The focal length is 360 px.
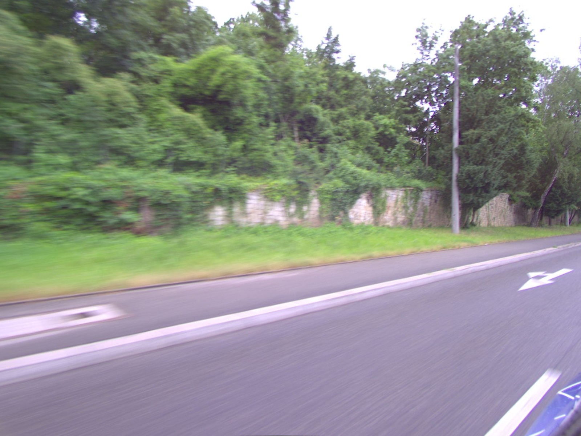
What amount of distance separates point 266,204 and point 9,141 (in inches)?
341

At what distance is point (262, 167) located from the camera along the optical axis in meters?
16.9

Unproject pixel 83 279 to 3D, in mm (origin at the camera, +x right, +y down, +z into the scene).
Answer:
(-3706, 1054, 6353)

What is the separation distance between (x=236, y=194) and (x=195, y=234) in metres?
3.06

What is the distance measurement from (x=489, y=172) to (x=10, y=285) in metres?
22.9

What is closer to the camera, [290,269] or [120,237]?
[290,269]

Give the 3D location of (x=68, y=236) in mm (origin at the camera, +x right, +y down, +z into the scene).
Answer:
(-5924, 475, 9460)

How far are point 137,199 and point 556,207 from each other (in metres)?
39.1

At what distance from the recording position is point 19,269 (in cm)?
678

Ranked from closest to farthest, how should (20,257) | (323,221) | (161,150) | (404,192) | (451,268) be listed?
1. (20,257)
2. (451,268)
3. (161,150)
4. (323,221)
5. (404,192)

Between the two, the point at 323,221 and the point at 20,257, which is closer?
the point at 20,257

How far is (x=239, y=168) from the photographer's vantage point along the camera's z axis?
16.2 meters

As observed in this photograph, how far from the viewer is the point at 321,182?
17116 mm

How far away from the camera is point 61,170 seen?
10.4 metres

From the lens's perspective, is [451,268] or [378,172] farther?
[378,172]

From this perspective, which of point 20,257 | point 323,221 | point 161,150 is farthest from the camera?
point 323,221

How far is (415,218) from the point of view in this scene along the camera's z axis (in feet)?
75.4

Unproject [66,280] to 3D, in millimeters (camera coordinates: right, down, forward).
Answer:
(-3775, 1010, 5971)

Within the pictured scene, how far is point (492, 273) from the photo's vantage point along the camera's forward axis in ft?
31.6

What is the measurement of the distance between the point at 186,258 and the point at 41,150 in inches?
248

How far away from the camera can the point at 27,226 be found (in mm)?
9045

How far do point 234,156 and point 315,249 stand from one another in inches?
243

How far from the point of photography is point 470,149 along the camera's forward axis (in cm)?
2221
